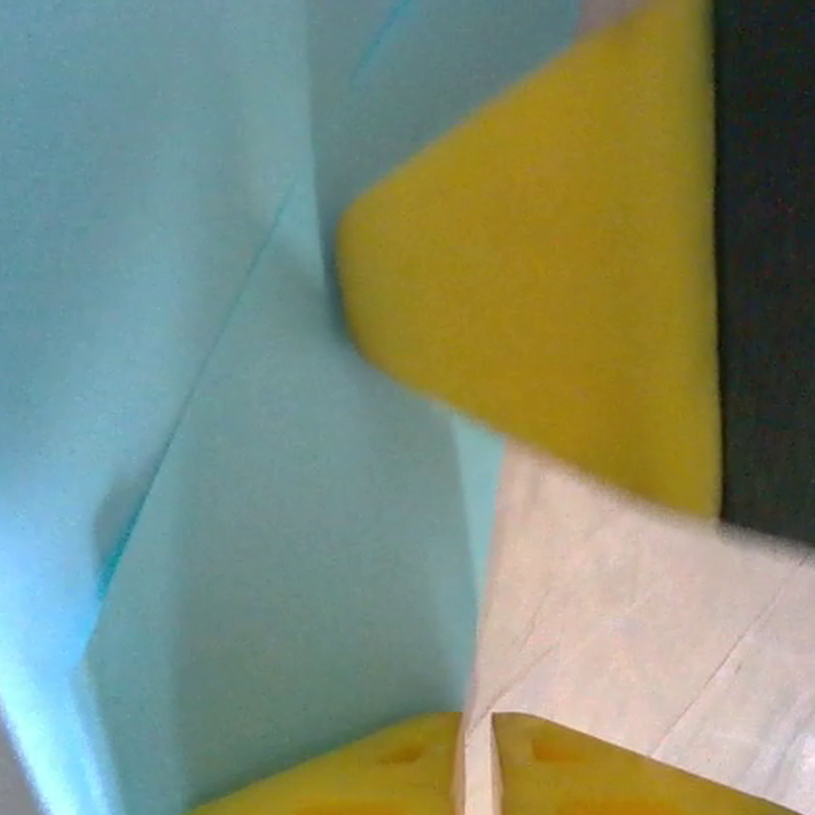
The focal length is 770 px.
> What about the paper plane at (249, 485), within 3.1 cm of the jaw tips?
nope
